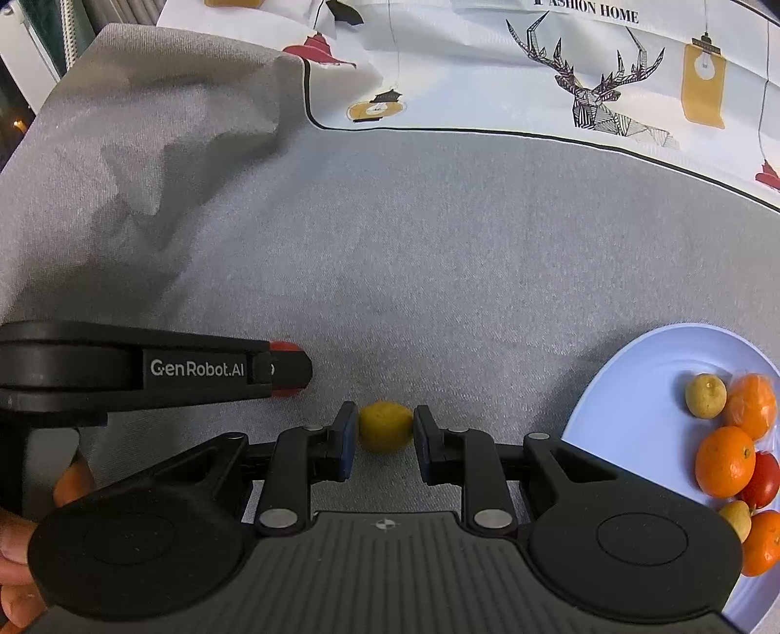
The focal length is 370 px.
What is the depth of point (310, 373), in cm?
18.8
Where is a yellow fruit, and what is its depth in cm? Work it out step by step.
Pixel: (385, 423)
Endpoints: (386, 401), (386, 452)
Apparent size = 452 - 401 = 51 px
True size: about 2.0 cm
Depth = focal length * true size / apparent size = 370 * 2.0 / 51 = 14.5 cm
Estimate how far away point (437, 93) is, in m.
0.35
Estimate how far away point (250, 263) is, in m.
0.27
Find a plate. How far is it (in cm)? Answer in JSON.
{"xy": [632, 419], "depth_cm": 16.3}
